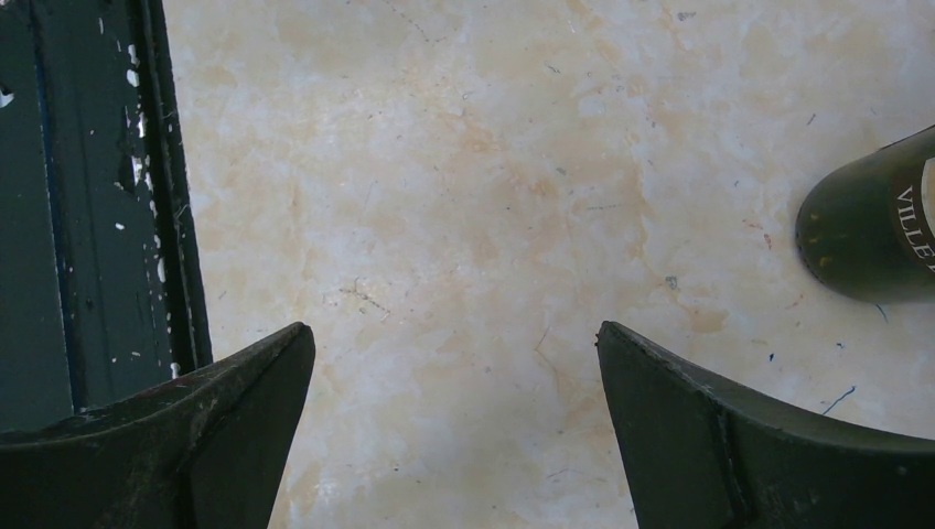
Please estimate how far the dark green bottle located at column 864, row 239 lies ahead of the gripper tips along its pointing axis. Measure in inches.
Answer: I'd say 2.3 in.
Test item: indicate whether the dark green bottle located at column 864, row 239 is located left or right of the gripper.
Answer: Right, that's it.
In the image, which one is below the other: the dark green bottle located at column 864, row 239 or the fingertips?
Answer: The fingertips appear below the dark green bottle located at column 864, row 239 in the image.
